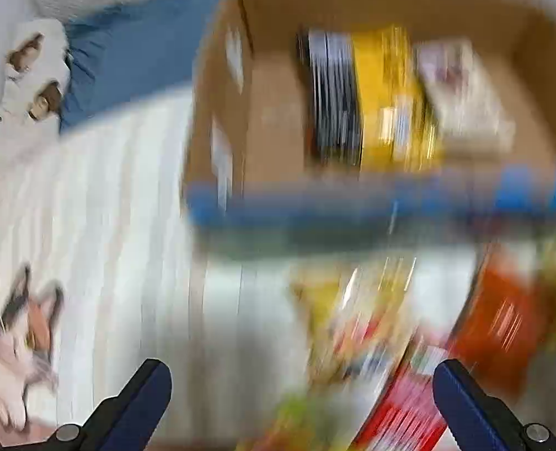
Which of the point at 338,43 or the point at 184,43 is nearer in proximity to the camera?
the point at 338,43

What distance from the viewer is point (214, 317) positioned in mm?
261

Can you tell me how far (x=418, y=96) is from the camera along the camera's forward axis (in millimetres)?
270

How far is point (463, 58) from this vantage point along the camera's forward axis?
0.273 m

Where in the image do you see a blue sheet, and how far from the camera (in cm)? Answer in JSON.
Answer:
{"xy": [132, 50], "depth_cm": 98.2}

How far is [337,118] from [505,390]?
259 millimetres

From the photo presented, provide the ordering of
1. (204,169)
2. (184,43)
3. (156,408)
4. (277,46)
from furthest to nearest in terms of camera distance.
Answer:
1. (184,43)
2. (277,46)
3. (204,169)
4. (156,408)

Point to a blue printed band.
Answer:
(408, 198)

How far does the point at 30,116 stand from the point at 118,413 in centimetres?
114.2

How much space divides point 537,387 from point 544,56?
12.96 inches

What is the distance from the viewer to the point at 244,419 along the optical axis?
224mm

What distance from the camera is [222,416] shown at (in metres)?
0.227

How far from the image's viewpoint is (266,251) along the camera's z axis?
0.264 m

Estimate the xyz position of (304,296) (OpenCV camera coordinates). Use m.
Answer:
(0.020, 0.054, 0.254)

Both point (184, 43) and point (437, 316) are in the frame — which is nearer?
point (437, 316)

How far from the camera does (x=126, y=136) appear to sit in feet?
1.086

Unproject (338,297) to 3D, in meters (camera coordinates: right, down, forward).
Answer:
(0.046, 0.054, 0.248)

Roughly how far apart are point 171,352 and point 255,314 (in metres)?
0.079

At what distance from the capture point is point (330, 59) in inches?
10.73
